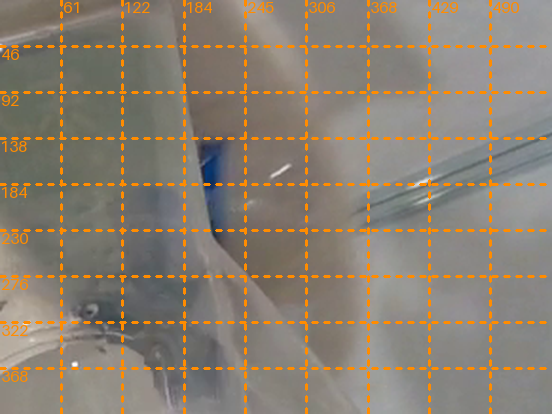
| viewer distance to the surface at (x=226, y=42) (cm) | 42.5 |
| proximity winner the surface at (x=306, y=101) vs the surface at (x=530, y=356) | surface at (x=306, y=101) |
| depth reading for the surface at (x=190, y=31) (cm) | 42.4 |
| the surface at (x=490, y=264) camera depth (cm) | 84.2 |
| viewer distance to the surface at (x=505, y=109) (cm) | 81.9 |
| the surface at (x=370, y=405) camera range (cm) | 84.9 |
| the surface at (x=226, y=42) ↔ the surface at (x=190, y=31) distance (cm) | 2.2 |
